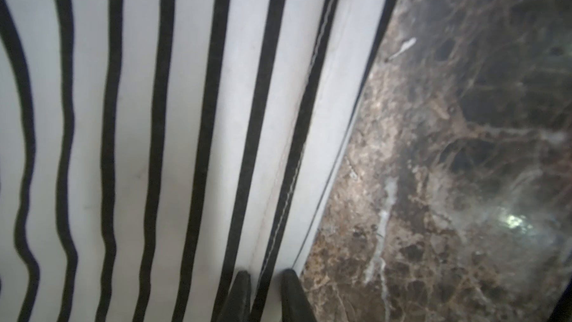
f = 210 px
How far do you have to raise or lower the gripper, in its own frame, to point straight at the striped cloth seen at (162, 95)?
It's 2.9 inches up.
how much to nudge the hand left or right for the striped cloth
Best guess: 1.5 inches left.
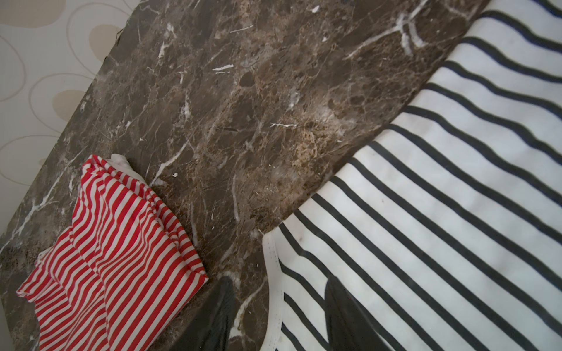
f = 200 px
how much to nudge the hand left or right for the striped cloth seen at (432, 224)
Best guess: 4.2 inches right.
